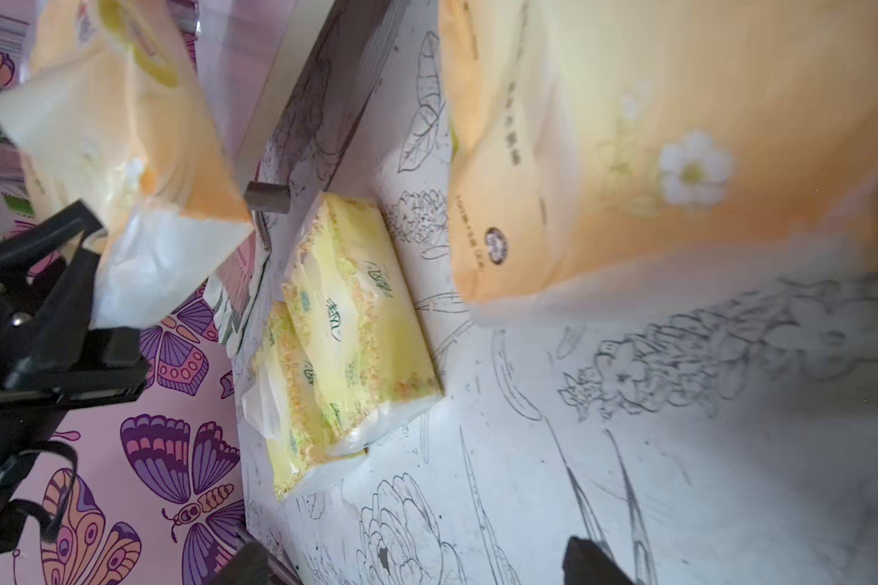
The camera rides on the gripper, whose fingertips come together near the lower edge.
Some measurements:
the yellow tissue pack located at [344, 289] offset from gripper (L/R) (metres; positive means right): -0.04
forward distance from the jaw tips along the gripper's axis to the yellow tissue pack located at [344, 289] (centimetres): 15
